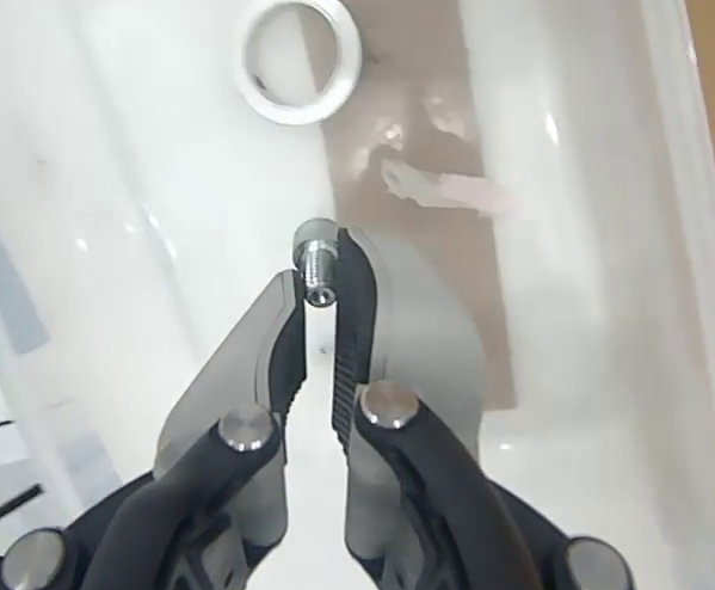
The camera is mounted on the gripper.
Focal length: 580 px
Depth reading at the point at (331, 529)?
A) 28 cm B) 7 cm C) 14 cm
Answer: A) 28 cm
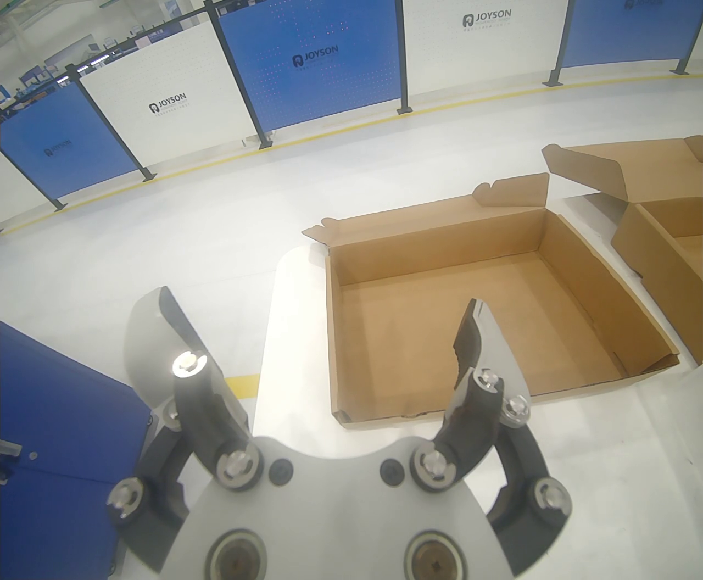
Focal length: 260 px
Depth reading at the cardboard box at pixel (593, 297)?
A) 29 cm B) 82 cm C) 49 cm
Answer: A) 29 cm
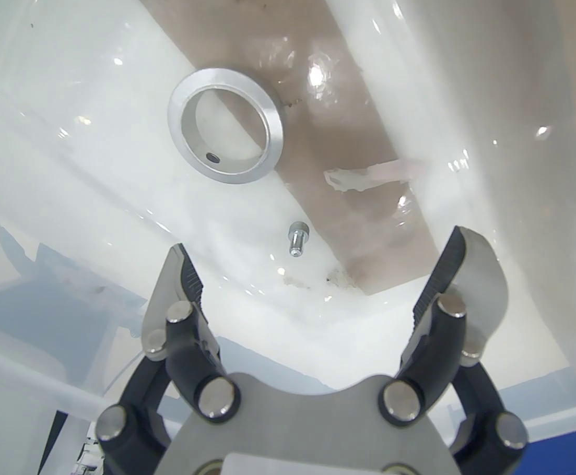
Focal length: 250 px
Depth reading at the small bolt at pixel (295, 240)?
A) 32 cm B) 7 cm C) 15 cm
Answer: C) 15 cm
